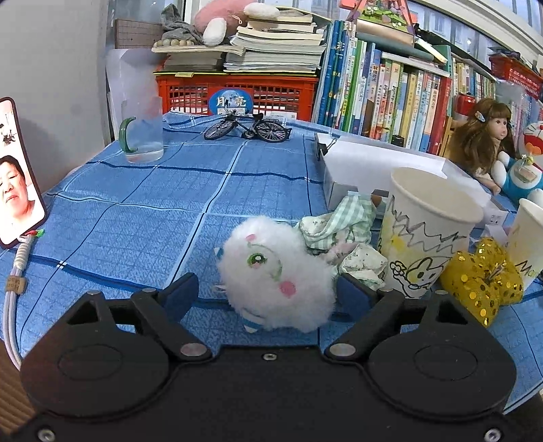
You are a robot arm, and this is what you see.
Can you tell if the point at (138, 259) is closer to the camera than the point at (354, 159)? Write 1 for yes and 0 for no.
1
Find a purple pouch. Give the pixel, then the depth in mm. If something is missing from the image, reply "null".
null
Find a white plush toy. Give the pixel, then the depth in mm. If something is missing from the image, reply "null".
(275, 272), 147mm
